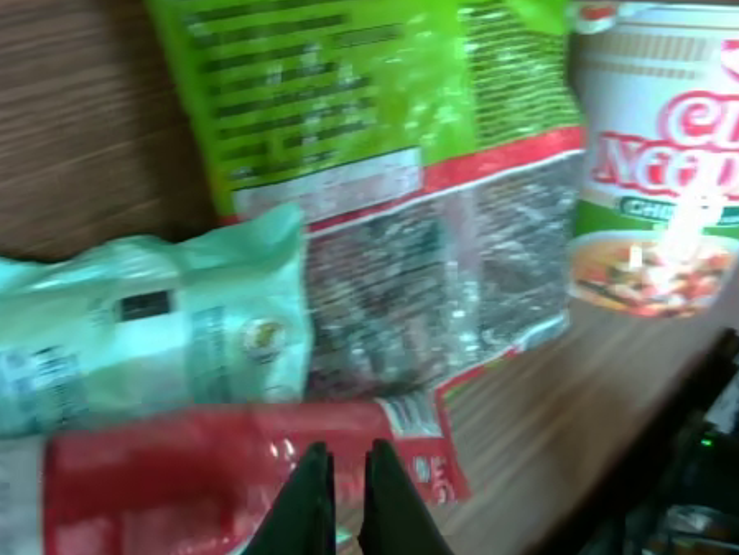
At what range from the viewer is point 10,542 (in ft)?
0.278

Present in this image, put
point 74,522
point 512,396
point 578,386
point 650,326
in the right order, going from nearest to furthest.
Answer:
point 74,522 < point 512,396 < point 578,386 < point 650,326

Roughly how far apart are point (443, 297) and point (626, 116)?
0.084m

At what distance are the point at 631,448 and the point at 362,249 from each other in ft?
1.182

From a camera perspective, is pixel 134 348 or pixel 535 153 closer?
pixel 134 348

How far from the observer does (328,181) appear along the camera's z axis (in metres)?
0.125

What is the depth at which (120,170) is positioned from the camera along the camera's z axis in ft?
0.401

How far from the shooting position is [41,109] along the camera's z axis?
0.109 metres

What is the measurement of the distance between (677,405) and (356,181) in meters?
0.416

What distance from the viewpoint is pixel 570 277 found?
0.209 metres

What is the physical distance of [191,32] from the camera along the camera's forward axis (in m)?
0.107

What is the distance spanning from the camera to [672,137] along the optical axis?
6.73 inches

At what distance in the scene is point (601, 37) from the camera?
0.168 m

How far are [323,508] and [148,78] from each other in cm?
10.2

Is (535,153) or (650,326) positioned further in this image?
(650,326)

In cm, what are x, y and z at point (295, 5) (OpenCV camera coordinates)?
(-1.6, -5.8, 11.3)

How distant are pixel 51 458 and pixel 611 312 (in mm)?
300

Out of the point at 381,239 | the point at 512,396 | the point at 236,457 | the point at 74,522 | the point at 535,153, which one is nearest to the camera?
the point at 74,522

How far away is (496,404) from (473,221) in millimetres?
132

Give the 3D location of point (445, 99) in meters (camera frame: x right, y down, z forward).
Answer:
(0.019, -0.045, 0.137)

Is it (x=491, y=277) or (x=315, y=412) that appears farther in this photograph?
(x=491, y=277)

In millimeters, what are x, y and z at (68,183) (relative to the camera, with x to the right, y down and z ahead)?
(-67, -21, 116)

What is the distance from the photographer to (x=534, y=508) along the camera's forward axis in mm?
322
